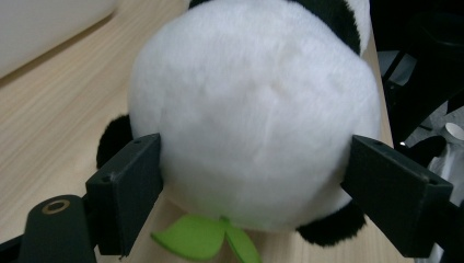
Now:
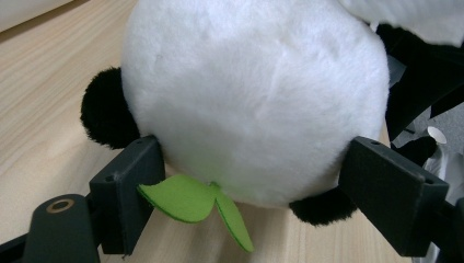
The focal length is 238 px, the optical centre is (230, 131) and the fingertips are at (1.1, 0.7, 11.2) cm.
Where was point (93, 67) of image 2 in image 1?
[111, 87]
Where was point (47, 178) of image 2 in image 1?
[76, 190]
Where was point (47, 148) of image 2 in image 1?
[75, 163]
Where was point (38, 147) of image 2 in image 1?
[67, 162]
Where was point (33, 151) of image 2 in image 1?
[63, 166]
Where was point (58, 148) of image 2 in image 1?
[84, 163]
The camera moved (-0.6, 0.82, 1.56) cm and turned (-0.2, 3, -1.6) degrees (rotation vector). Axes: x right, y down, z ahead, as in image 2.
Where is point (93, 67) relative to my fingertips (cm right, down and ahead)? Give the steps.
In image 1: (111, 87)
Lens distortion: small
Corrected for the turn = (111, 87) rotated by (0.2, -3, 1.6) degrees = (96, 81)
Disparity in y = 81 - 67 = 14 px
Pixels from centre = 81 - 131 = -50 px
Depth = (focal length · move down - pixels from centre · move ahead) / disparity = (238 · 0.82 - (-50) · 1.56) / 14 = (195.16 - (-78)) / 14 = 273.16 / 14 = 19.5 cm
Right of the camera ≈ -11.4 cm
Down from the camera ≈ -5.3 cm
From the fingertips = (right, down, depth) - fingertips = (-11.4, -5.3, 19.5) - (1.1, 0.7, 11.2) = (-12.5, -6.0, 8.3) cm
Between the fingers? no
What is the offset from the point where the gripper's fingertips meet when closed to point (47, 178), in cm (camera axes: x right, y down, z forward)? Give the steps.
In image 1: (76, 190)
Lens distortion: small
Corrected for the turn = (76, 190) rotated by (0.2, -3, 1.6) degrees = (56, 187)
Disparity in x = 56 - 47 = 9 px, too small to triangulate
Depth by eye ≈ 13.6 cm
Right of the camera = (x - centre x) · depth / focal length = (47 - 230) · 13.6 / 238 = -10.5 cm
Down from the camera = (y - centre y) · depth / focal length = (178 - 131) · 13.6 / 238 = 2.7 cm
From the fingertips = (right, down, depth) - fingertips = (-10.5, 2.7, 13.6) - (1.1, 0.7, 11.2) = (-11.6, 2.0, 2.4) cm
Between the fingers? no
